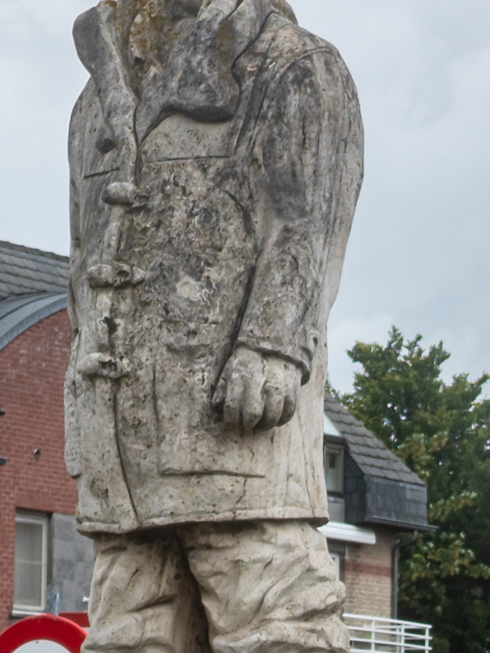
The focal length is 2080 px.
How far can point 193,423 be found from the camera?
6127mm

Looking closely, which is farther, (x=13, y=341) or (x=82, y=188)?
(x=13, y=341)

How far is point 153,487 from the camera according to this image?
6.19 metres

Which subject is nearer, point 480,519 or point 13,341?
point 13,341

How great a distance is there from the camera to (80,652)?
22.0 ft

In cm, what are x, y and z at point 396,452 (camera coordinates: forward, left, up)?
(5117, -374, -310)

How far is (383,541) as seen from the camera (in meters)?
37.7

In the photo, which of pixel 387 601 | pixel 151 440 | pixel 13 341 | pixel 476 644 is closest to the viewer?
pixel 151 440

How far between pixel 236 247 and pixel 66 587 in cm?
2492

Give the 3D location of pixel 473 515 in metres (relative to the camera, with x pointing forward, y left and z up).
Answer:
(49.79, -5.49, -4.54)

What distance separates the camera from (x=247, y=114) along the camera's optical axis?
6333 millimetres

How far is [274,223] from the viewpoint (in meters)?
6.25

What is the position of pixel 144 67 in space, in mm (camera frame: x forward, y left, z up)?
(6600, 312, 809)

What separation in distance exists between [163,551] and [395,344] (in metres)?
47.2

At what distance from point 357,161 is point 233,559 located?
4.33 ft

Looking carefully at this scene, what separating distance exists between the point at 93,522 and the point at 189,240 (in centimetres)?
91

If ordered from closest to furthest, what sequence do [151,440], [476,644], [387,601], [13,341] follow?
1. [151,440]
2. [13,341]
3. [387,601]
4. [476,644]

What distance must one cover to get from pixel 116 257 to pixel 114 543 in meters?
0.87

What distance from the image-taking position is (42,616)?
683 centimetres

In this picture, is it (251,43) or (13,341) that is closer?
(251,43)

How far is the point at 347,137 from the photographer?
6458 millimetres

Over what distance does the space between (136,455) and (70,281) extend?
2.50 ft

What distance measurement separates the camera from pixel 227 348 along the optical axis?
6.16m
